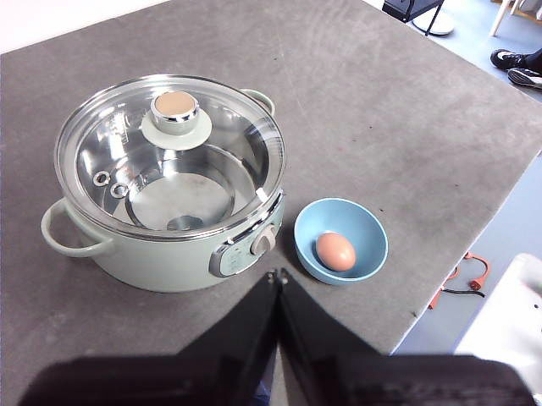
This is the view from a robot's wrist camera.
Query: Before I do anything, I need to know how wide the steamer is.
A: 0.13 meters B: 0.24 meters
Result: B
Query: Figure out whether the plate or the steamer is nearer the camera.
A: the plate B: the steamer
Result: B
